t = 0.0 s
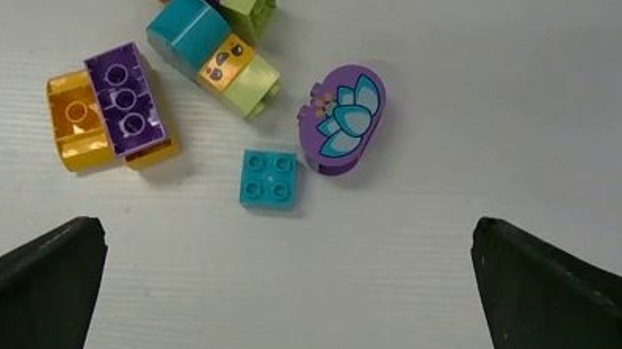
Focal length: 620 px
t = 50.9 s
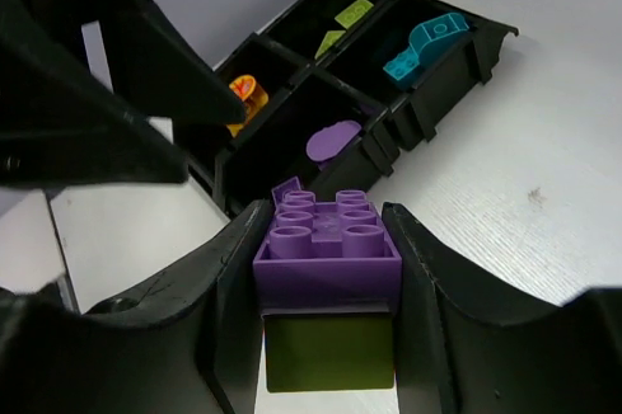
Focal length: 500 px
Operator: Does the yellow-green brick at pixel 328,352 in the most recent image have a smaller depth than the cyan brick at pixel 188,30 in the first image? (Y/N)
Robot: Y.
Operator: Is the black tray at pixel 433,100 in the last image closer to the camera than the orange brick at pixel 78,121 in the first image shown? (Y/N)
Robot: N.
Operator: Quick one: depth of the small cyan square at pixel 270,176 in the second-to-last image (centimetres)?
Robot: 36.2 centimetres.
